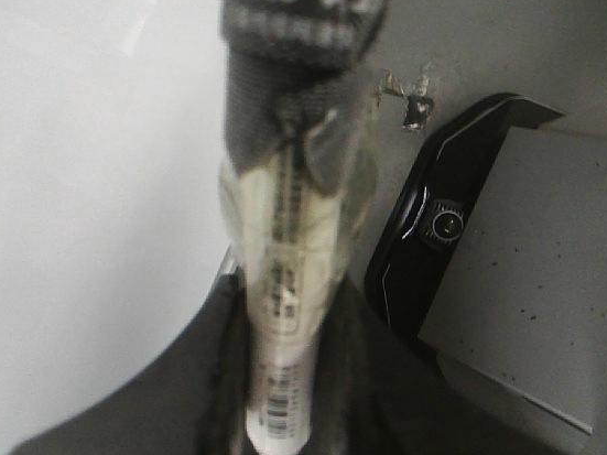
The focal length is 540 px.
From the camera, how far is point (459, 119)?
101.2 centimetres

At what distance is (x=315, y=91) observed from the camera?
79 mm

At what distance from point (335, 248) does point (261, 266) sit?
0.045ft

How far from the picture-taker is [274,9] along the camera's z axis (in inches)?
2.88

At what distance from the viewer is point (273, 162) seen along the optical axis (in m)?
0.085

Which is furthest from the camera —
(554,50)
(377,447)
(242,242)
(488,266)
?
(554,50)

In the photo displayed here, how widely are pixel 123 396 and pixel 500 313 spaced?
70.6cm

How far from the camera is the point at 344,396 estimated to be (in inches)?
3.83

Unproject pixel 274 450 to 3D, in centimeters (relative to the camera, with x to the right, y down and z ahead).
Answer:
(-0.6, 4.9, 12.3)

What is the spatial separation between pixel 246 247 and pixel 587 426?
0.562 meters

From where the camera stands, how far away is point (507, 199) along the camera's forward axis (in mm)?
794

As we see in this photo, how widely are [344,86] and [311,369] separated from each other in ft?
0.199

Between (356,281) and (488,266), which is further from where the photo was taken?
(356,281)

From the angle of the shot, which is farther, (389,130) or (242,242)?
(389,130)

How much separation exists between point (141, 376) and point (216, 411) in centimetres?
1.7

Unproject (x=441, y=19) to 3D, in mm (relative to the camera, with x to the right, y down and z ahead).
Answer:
(268, -406, 1043)

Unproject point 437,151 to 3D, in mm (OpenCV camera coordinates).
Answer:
(236, -134, 953)

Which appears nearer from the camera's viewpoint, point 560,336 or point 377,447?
point 377,447

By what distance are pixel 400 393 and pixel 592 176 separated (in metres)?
0.672

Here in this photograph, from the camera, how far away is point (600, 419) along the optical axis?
53.4 cm

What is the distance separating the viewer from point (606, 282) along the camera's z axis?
583 mm

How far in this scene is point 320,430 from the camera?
4.47 inches

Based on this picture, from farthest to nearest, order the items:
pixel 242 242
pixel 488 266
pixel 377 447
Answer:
pixel 488 266 > pixel 242 242 > pixel 377 447
